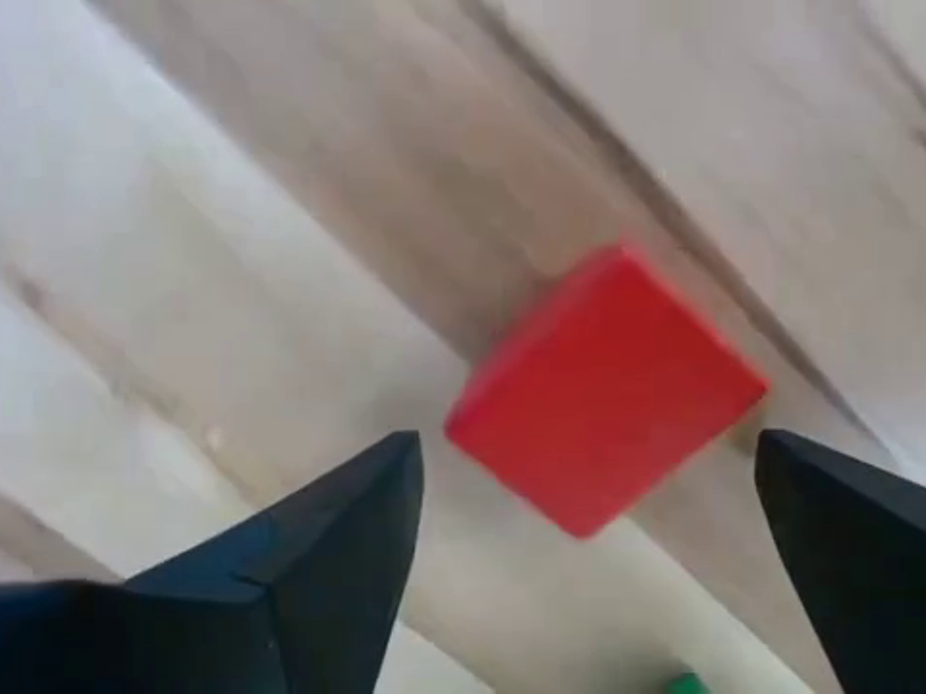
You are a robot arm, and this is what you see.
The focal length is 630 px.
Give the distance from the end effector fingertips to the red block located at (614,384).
0.9 in
